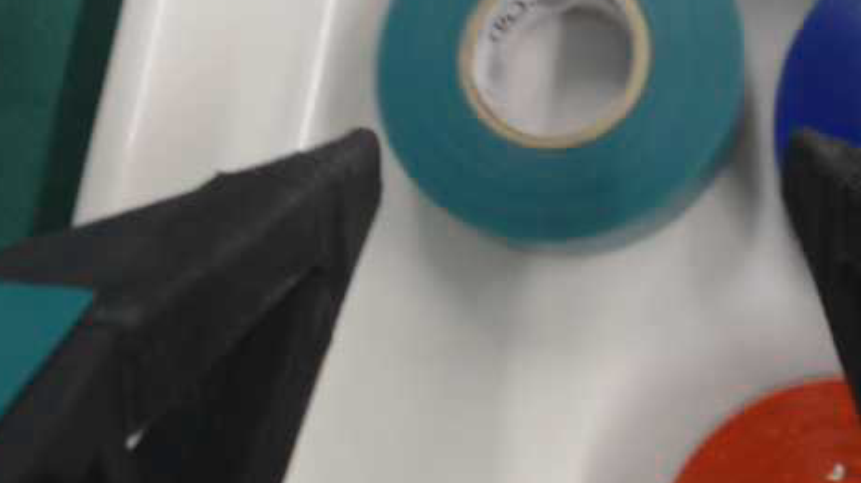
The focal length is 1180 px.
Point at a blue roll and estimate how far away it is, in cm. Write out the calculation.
Position in the image: (613, 182)
Edge pixels: (379, 71), (741, 53)
Size in pixels = sqrt((741 - 379)**2 + (71 - 53)**2) = 362 px
Real size ~ 7.0 cm
Distance from the camera = focal length * real size / size in pixels = 1180 * 7.0 / 362 = 22.8 cm
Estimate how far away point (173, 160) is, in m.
0.218
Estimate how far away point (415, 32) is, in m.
0.231
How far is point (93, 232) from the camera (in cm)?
11.7
